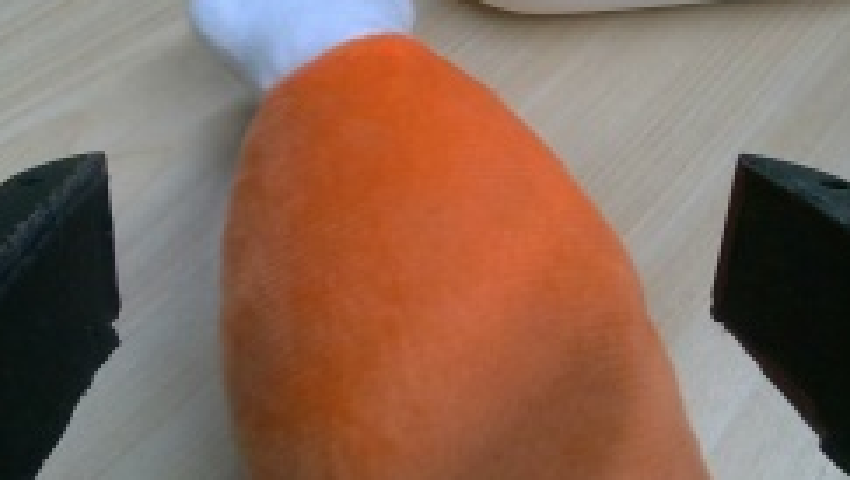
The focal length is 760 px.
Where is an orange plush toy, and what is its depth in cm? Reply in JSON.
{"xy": [466, 436], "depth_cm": 10.6}
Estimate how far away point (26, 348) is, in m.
0.073
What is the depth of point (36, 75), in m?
0.188
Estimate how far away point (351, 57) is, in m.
0.145
